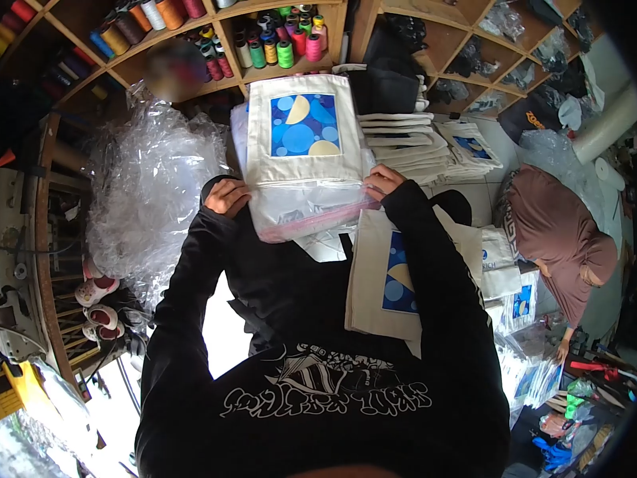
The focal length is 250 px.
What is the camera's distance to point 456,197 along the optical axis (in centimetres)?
51.9

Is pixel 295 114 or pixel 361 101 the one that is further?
pixel 361 101

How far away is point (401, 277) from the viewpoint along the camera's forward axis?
1.450 ft

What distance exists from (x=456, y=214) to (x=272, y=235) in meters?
0.423

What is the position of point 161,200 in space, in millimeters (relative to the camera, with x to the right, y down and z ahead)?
(-493, -125, 654)

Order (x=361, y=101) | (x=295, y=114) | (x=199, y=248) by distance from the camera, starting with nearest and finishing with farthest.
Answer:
(x=199, y=248) < (x=295, y=114) < (x=361, y=101)

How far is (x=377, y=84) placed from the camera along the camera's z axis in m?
0.640

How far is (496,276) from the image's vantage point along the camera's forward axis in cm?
68.3

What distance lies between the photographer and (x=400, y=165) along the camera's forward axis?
0.779 metres

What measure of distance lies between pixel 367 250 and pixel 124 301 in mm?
996

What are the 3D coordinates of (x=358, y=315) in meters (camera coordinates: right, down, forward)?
(0.067, 0.124, 0.387)

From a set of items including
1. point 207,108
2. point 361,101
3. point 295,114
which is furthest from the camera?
point 207,108

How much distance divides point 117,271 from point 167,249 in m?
0.312

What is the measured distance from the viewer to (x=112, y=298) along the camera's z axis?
739mm

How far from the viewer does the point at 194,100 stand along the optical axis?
3.053 ft

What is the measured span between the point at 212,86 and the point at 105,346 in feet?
3.990

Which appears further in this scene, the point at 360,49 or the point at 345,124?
the point at 360,49

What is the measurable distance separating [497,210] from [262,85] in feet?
4.031

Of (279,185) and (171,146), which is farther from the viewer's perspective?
(171,146)

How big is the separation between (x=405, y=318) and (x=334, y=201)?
0.943 feet

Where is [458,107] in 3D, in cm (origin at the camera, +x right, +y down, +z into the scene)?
(78.8, -71.1, 104.0)

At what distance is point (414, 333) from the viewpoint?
16.66 inches

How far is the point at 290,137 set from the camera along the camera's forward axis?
1.660ft
